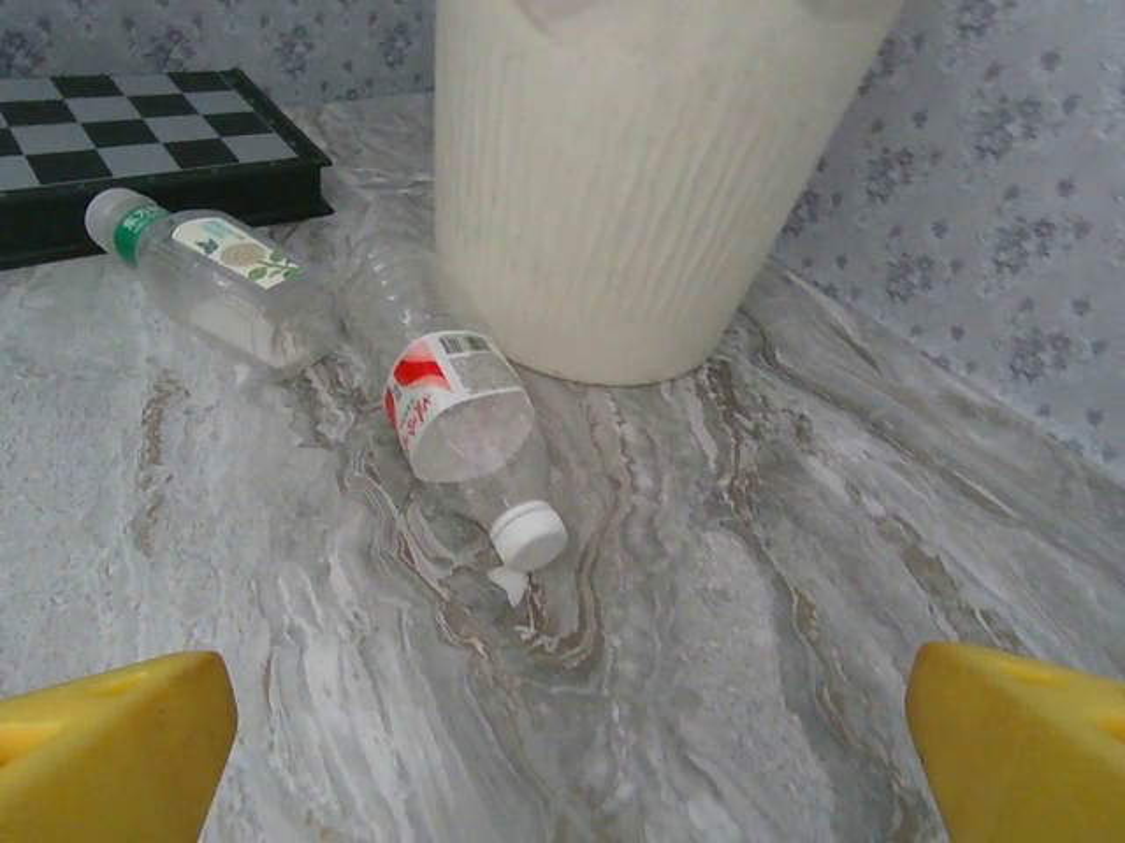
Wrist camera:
Test: the bottle at (224, 281) width greater than 10 cm? (Y/N)

N.

I'd like to know the width of the white cap at (529, 534). Use a full sentence.

The real-world width of the white cap at (529, 534) is close to 3.2 cm.

Which is nearer in depth, the bottle at (224, 281) or the white cap at (529, 534)? Use a full sentence.

Checking the bottle at (224, 281) against the white cap at (529, 534), the one with less depth is the white cap.

